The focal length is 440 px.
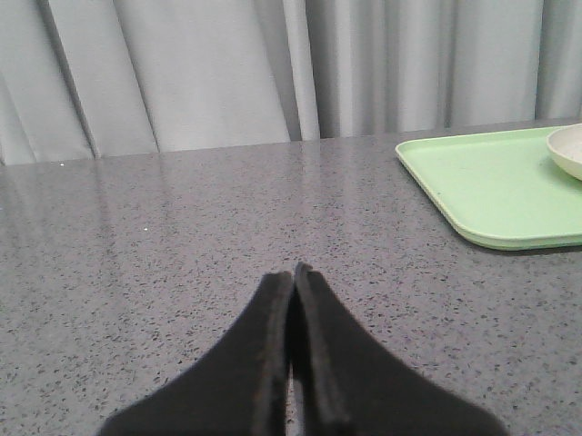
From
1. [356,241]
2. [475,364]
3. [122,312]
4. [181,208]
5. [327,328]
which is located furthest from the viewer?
[181,208]

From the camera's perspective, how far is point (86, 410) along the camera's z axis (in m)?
0.21

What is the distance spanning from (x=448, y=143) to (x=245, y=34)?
0.981ft

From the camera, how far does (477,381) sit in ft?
0.68

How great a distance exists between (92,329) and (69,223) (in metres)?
0.20

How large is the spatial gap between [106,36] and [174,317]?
460 mm

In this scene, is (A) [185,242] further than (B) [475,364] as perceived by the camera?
Yes

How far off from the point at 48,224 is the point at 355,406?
0.45 metres

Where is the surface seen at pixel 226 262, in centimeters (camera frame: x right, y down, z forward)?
(-4.8, 4.8, 33.3)

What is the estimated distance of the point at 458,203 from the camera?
38.8 cm

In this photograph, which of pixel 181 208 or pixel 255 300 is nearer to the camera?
pixel 255 300

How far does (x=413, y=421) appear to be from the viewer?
5.8 centimetres

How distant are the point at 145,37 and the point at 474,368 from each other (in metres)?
0.56

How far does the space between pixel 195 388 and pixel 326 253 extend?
0.27 meters

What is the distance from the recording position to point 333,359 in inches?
2.92

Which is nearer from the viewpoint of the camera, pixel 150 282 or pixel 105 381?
pixel 105 381

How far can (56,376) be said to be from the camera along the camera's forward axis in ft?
0.78

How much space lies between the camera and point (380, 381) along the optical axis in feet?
0.22

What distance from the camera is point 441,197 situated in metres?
0.40

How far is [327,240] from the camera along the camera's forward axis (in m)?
0.35

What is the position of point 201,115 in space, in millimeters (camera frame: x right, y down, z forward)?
(-130, -118, 641)

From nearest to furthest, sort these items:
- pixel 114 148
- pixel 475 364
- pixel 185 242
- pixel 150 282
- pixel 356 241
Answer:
1. pixel 475 364
2. pixel 150 282
3. pixel 356 241
4. pixel 185 242
5. pixel 114 148

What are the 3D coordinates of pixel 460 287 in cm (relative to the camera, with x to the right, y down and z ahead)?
(10.4, 5.5, 27.5)
